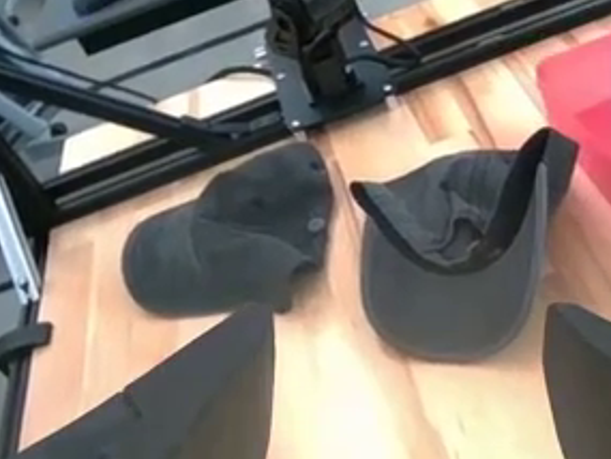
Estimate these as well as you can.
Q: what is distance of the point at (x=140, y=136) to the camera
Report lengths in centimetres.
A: 87.4
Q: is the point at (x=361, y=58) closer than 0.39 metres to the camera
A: no
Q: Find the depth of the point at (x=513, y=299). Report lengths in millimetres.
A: 493
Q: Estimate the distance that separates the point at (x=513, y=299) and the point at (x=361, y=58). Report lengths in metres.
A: 0.395
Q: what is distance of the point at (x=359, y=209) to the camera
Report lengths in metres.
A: 0.668
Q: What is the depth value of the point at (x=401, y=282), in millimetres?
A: 564
